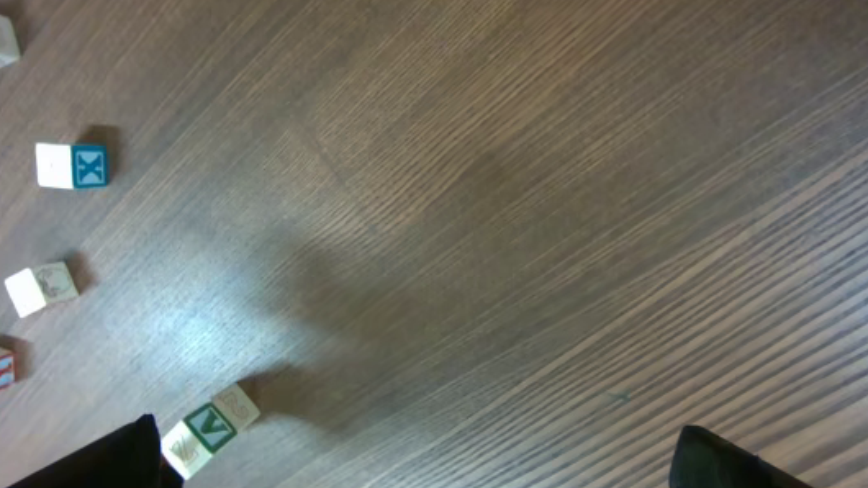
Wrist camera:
how far away is the white cube at (40, 287) from the camera in this shot
Answer in m. Just the number. Answer: 0.385
In this wrist-cam shot, is the white cube at (40, 287) on the left or the right side of the fingers? Answer: left
